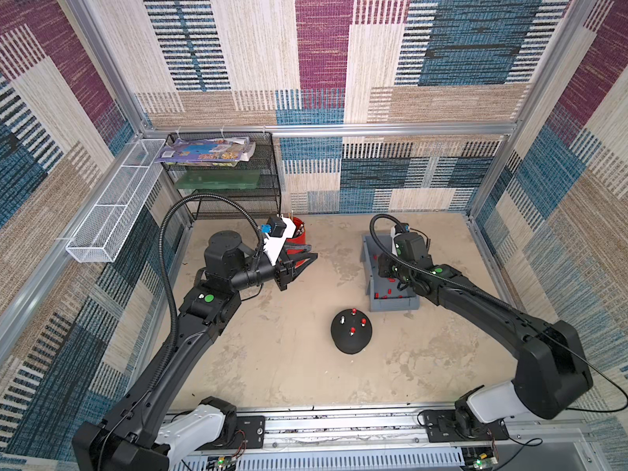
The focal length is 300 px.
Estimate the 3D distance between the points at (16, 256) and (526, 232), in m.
1.300
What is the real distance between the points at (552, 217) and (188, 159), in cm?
103.1
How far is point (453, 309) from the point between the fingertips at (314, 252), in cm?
30.5
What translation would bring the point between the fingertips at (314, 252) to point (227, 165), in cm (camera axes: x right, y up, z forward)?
-23.8, 23.3, 14.6
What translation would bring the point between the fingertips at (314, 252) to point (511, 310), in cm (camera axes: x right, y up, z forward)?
33.7, -9.4, -15.2
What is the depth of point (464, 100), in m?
0.909
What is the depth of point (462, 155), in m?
1.065
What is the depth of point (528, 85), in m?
0.876
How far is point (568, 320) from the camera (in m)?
0.803
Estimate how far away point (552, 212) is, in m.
0.846
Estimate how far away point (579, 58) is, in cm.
74.7
